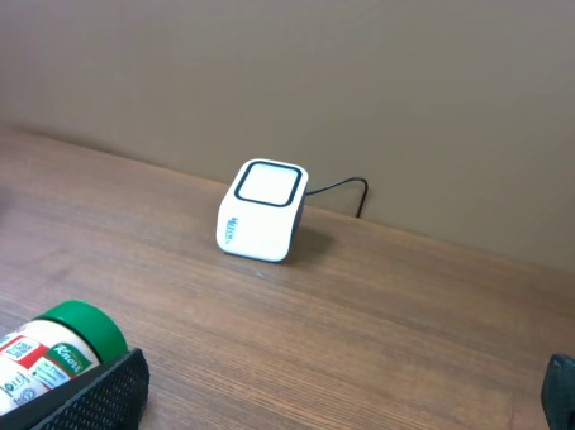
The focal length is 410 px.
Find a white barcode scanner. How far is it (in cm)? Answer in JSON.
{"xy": [264, 200], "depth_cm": 49.6}
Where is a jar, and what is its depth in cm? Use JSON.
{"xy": [69, 342], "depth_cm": 25.6}
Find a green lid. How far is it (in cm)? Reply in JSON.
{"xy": [75, 314], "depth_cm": 27.4}
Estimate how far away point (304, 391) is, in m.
0.33
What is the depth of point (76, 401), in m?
0.07
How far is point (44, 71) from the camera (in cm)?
71.9
